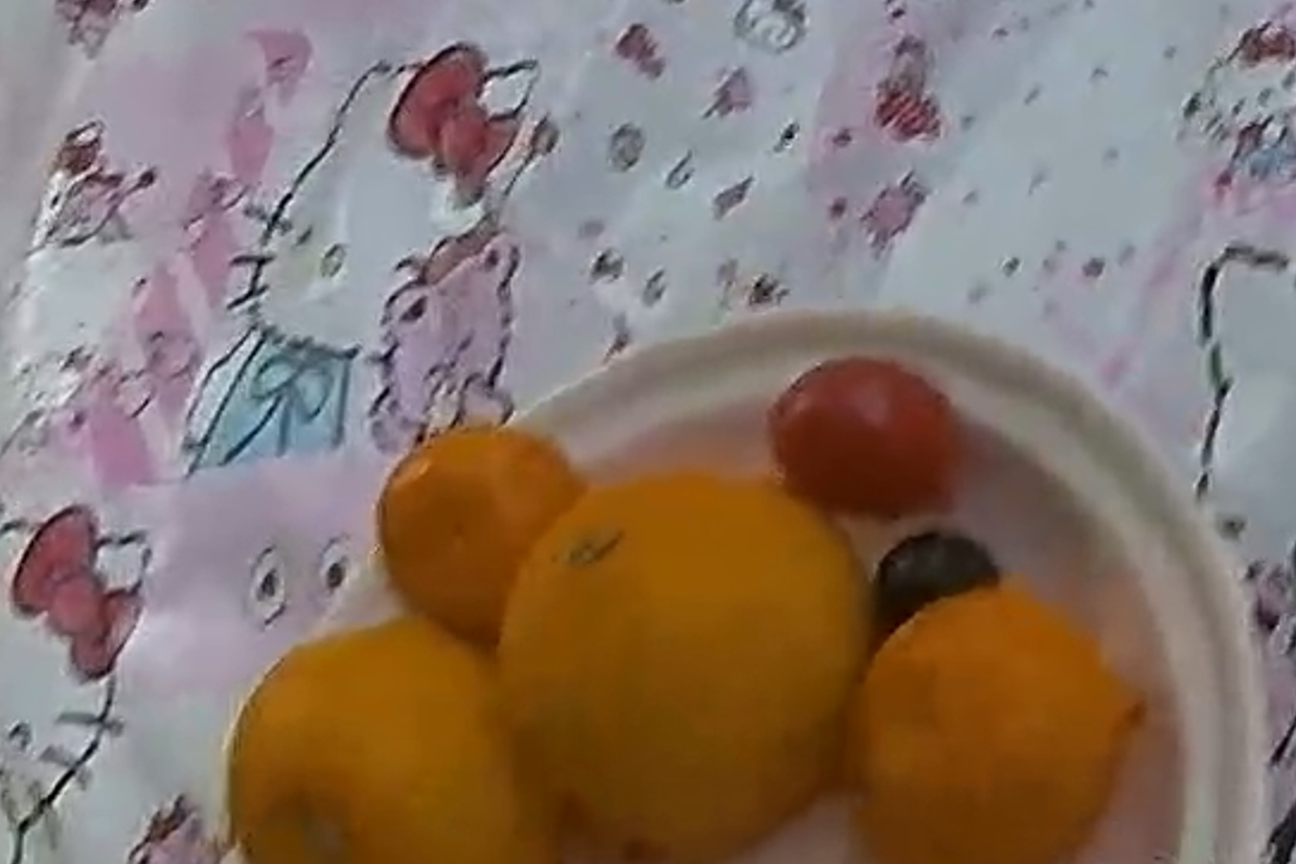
Query: Relative to where the red tomato near <860, 430> is in the frame, is the small dark fruit near <927, 569> up or down?
Result: down
Query: Is the red tomato near <860, 430> too wide for a 5 cm grip?
Result: no
